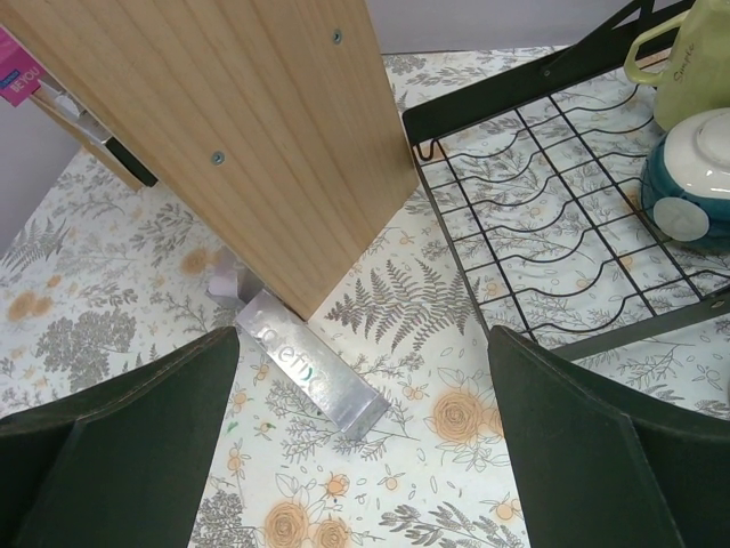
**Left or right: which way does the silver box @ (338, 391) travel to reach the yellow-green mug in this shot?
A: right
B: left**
A

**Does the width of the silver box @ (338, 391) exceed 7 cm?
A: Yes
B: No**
B

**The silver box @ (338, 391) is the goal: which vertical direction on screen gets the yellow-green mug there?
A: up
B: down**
B

